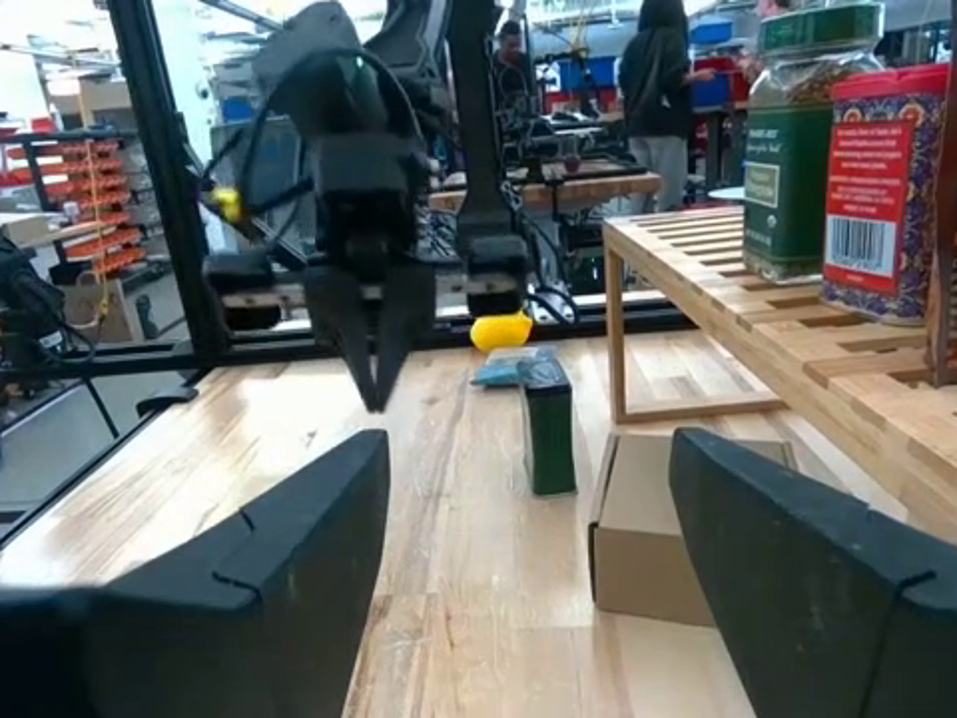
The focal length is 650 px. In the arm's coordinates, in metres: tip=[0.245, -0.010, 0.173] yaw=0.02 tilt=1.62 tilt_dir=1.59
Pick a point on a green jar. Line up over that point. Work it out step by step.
Green jar: at (812, 140)
Where the gripper would land: below the picture
Gap right in the picture ~ 0.126 m
Gap up in the picture ~ 0.171 m
Picture right, in the arm's axes = (cos(yaw), sin(yaw)) = (cos(0.02), sin(0.02)) = (1.000, 0.020)
Picture up, in the arm's axes = (-sin(yaw), cos(yaw)) = (-0.020, 1.000)
Move = gap right * picture right + gap up * picture up = 0.126 * (1.000, 0.020) + 0.171 * (-0.020, 1.000) = (0.123, 0.174) m
Goal = tip + move = (0.245, -0.010) + (0.123, 0.174) = (0.368, 0.164) m
Length of the move = sqrt(0.123**2 + 0.174**2) = 0.213 m
Lined up before the move (within 0.02 m)? 0.213 >= 0.02, so no
